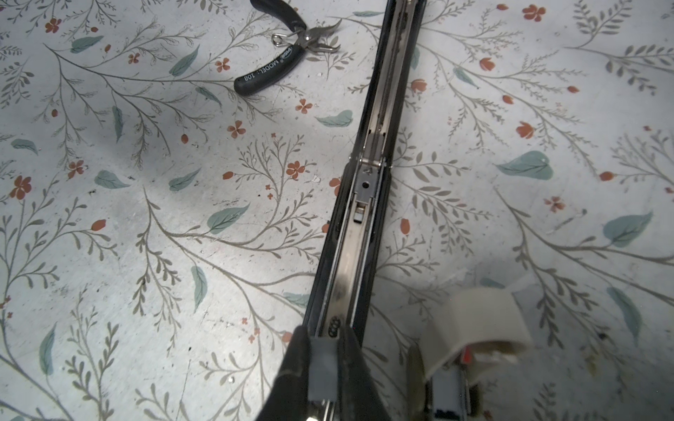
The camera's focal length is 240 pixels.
Could you tell me how far apart the point at (319, 287) and the point at (154, 266) really are? Use cm.
Answer: 11.6 cm
Which lies at the greater depth: the point at (141, 362) or the point at (60, 52)?
Answer: the point at (60, 52)
Estimate the real-world distance between the point at (151, 389) and the point at (141, 362). Use cm.
Answer: 1.6 cm
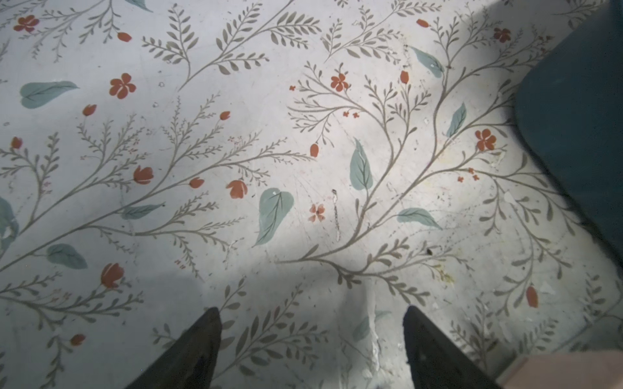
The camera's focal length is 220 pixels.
Could you tell me how far apart the point at (404, 162) and the point at (170, 234) really are? Use cm.
Answer: 14.7 cm
Which lies at the greater depth: the point at (243, 323) or the point at (97, 26)?
Answer: the point at (97, 26)
Estimate the real-world distance between the point at (460, 47) and the point at (243, 323). Use cm.
Answer: 23.1 cm
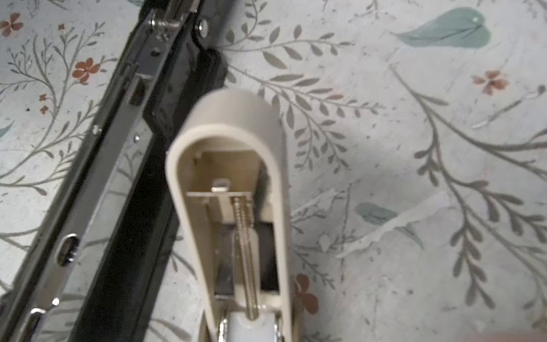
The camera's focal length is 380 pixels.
Could you tell me how far apart the point at (236, 274) and the point at (376, 116) really are? Use cm.
Answer: 8.5 cm
Which lies at the greater depth: the point at (236, 274) or the point at (545, 38)?
Answer: the point at (545, 38)
Estimate the real-world distance between the point at (545, 38) and the point at (23, 217). Use cm.
Answer: 21.0 cm
